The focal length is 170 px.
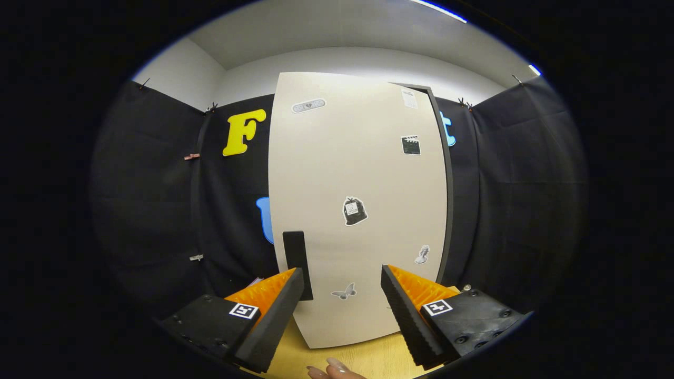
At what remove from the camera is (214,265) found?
0.739 m

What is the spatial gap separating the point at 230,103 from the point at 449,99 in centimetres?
150.6

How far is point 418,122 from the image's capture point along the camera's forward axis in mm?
311

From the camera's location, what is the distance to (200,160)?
0.742 m

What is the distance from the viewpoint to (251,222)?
2.646ft

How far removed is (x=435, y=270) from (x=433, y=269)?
0.043ft

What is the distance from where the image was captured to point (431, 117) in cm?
32.2

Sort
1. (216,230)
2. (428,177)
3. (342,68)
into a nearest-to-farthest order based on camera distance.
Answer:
(428,177) < (216,230) < (342,68)

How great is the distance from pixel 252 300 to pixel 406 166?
31.7 centimetres

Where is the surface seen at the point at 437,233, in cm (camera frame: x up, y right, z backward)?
(-9.1, 20.5, -32.2)

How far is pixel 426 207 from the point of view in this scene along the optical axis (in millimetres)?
313

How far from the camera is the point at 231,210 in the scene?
2.584 feet

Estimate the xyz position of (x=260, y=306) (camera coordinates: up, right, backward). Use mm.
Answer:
(-77, -49, -76)

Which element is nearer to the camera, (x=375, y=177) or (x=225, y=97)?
(x=375, y=177)

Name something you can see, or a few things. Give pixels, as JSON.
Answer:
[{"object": "closed shoe cabinet door", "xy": [357, 210]}]

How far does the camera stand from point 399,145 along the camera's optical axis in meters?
0.297

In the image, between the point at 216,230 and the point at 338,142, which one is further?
the point at 216,230

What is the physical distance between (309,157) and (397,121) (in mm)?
192
